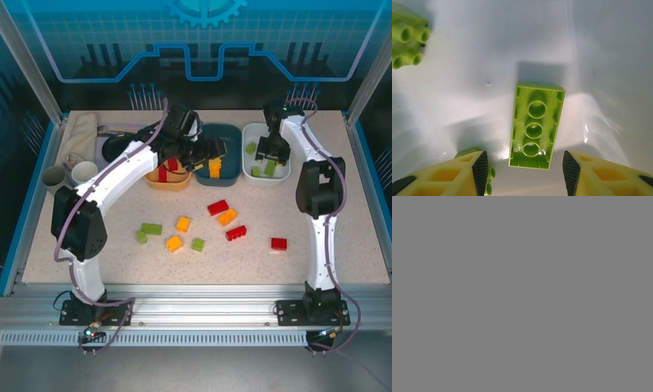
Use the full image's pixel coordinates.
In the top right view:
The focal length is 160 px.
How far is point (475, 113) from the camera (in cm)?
12.2
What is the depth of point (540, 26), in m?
0.10
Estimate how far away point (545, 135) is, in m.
0.12
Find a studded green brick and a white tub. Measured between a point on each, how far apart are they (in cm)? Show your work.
Studded green brick: at (408, 45), depth ≈ 9.1 cm
White tub: at (604, 61), depth ≈ 10.7 cm
Difference in the image plane ≈ 12.1 cm
Depth difference = 10.7 − 9.1 = 1.6 cm
Straight-line distance = √(difference in the image plane² + depth difference²) = √(12.1² + 1.6²) = 12.2 cm
